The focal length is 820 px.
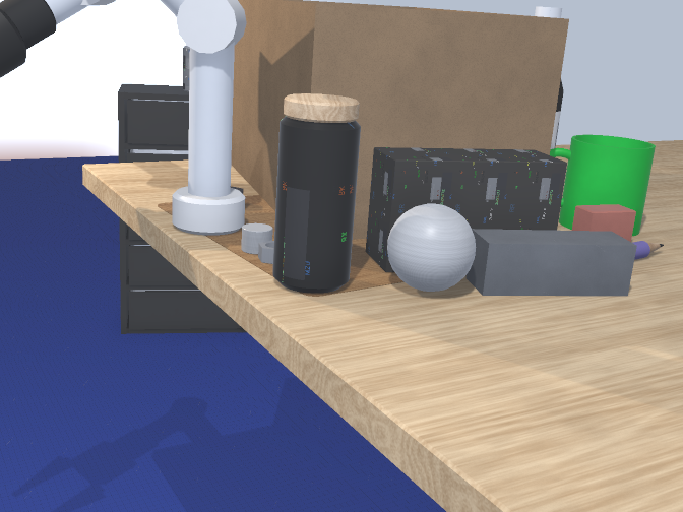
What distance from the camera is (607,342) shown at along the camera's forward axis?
1.977 feet

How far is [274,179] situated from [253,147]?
0.110 meters

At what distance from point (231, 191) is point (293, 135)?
0.215m

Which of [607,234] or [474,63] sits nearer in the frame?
[607,234]

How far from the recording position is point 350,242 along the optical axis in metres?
0.660

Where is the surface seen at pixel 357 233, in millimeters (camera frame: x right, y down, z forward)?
(15, -23, 813)

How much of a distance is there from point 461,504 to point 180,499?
1.468 m

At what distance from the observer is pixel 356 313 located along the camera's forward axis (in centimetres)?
62.3

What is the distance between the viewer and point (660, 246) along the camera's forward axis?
0.833 meters

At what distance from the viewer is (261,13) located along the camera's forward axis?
926 millimetres

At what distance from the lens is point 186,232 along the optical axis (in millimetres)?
795

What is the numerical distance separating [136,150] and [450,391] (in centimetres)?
224.2

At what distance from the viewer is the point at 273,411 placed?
217.6 cm

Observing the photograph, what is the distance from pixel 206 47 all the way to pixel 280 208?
19.3 cm

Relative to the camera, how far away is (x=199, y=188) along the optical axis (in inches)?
31.10

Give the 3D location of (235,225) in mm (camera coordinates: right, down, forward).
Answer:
(-104, -30, 800)

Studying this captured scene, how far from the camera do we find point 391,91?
0.779 m

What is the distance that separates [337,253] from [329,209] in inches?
1.48

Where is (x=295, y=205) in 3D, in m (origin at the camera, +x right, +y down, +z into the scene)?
(-0.036, -0.039, 0.633)
